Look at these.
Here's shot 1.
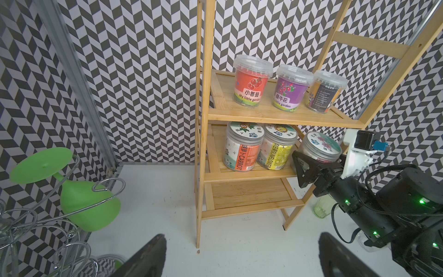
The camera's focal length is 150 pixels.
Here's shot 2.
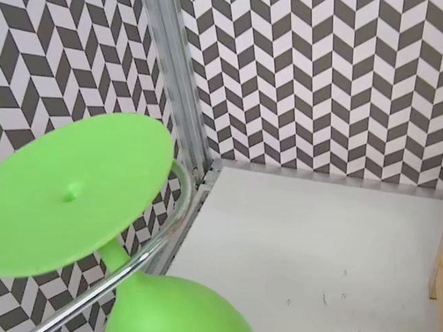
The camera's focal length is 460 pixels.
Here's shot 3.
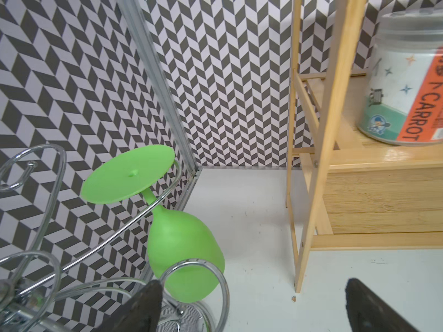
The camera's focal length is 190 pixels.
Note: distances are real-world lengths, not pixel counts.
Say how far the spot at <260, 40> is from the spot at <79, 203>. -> 0.486 metres
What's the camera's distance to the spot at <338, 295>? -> 0.315 metres
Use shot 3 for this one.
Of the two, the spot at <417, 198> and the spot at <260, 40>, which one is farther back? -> The spot at <260, 40>
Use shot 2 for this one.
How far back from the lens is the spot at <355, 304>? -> 0.463 metres
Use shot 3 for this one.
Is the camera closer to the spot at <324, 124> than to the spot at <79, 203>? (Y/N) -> Y
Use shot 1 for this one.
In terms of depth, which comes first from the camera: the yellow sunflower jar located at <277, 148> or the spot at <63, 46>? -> The yellow sunflower jar located at <277, 148>
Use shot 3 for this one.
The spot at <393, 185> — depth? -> 0.269 metres
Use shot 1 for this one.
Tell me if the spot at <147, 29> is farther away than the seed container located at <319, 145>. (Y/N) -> Y
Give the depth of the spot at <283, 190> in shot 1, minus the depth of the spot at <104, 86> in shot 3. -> 0.086 metres
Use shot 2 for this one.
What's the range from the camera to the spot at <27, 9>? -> 0.429 metres
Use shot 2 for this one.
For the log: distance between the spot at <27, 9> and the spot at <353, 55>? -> 0.334 metres
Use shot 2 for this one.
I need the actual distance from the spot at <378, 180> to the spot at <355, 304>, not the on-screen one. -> 0.203 metres
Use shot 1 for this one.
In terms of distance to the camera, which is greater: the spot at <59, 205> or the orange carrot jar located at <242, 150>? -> The spot at <59, 205>
